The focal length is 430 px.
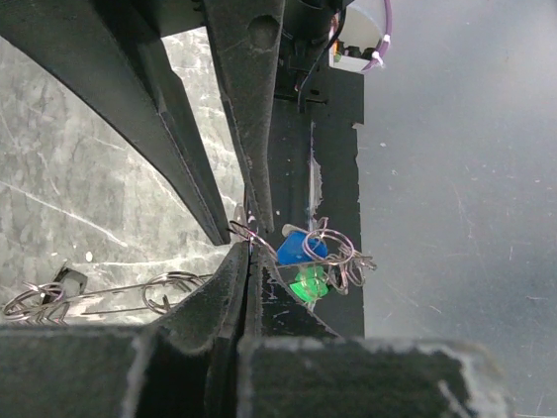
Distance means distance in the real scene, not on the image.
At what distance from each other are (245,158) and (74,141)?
13.01 inches

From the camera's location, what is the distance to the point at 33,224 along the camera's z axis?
0.37 meters

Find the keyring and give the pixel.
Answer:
[161, 279]

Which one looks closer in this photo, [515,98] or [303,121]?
[303,121]

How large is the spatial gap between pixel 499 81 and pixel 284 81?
0.954 feet

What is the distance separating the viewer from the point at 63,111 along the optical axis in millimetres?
403

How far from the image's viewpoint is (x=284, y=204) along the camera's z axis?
426 mm

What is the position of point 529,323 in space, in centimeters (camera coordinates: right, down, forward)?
(26.3, 12.0, 45.1)

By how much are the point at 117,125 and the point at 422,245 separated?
39.3 cm

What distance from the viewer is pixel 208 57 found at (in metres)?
0.46

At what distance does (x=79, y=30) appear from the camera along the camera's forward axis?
0.283 feet

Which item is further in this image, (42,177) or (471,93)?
(471,93)

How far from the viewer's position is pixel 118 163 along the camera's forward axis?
40.1 centimetres

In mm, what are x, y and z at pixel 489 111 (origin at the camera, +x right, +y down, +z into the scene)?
(259, -120, 525)

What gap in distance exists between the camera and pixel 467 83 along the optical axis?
0.53 m

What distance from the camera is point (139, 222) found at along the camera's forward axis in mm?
390

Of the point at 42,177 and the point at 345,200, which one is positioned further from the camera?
the point at 345,200

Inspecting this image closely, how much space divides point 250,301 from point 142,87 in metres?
0.06
